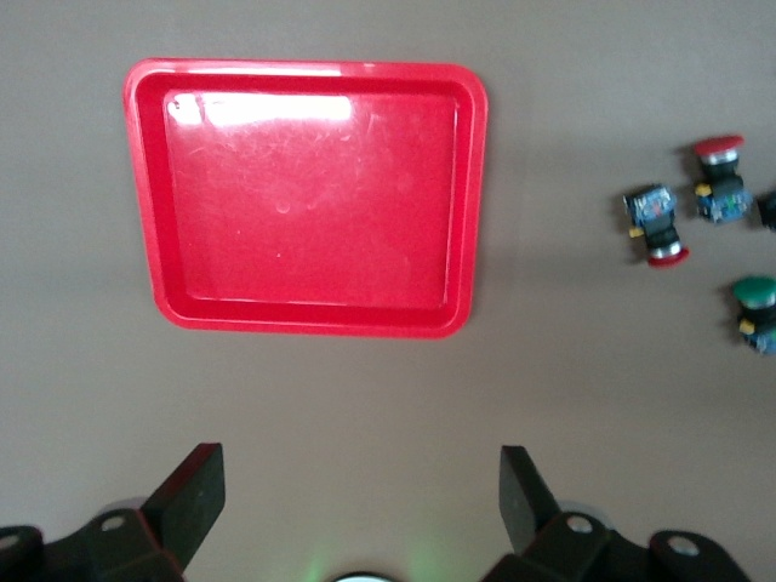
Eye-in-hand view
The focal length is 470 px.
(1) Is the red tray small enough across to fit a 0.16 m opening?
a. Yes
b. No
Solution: b.
